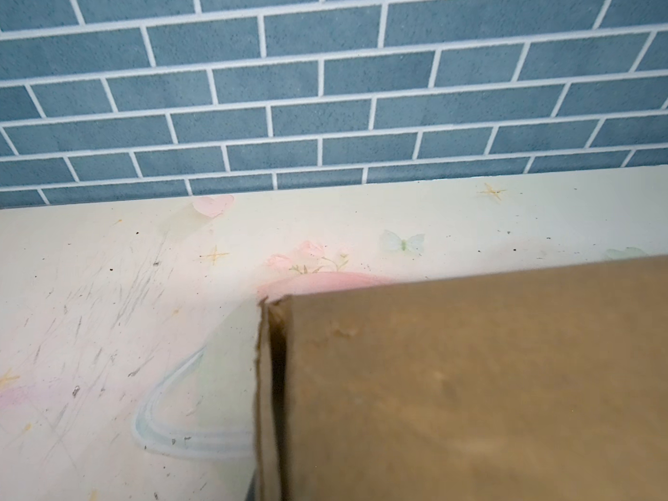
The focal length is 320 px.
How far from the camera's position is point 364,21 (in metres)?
0.361

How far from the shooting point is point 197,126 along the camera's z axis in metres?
0.396

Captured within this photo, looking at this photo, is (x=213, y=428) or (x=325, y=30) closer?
(x=213, y=428)

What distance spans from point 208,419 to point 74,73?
392mm

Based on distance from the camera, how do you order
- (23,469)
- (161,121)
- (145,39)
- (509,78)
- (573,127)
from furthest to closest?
(573,127)
(509,78)
(161,121)
(145,39)
(23,469)

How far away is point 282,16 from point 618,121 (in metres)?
0.425

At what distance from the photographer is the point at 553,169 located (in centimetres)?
50.6

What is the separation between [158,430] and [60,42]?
39.4cm

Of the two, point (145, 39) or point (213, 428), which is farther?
point (145, 39)

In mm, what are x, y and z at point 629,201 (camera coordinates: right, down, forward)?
(314, -48, 418)

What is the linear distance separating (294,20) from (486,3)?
0.192 m

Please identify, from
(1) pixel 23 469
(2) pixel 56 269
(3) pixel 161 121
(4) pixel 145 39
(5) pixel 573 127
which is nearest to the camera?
(1) pixel 23 469

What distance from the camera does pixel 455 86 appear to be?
416 millimetres

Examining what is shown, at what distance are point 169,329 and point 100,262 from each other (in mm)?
136

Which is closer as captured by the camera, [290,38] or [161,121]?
[290,38]

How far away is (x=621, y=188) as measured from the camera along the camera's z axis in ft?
1.436

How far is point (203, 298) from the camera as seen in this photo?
0.923 ft

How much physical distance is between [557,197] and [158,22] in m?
0.475

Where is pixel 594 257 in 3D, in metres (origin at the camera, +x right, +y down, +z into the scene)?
(0.236, 0.008, 0.346)

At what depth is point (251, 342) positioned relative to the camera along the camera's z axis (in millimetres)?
249

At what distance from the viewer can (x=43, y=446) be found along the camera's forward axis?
17.9 centimetres

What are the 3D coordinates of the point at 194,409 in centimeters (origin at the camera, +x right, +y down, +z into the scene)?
(-9.9, 10.5, 20.7)

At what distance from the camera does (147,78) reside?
0.356 meters
